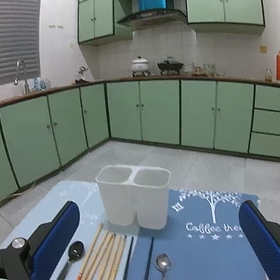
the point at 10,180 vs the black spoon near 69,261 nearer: The black spoon near 69,261
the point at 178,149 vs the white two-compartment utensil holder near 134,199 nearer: The white two-compartment utensil holder near 134,199
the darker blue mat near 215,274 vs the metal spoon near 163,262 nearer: The darker blue mat
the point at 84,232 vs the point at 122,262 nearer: The point at 122,262
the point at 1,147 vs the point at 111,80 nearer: The point at 1,147
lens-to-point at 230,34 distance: 1865 millimeters
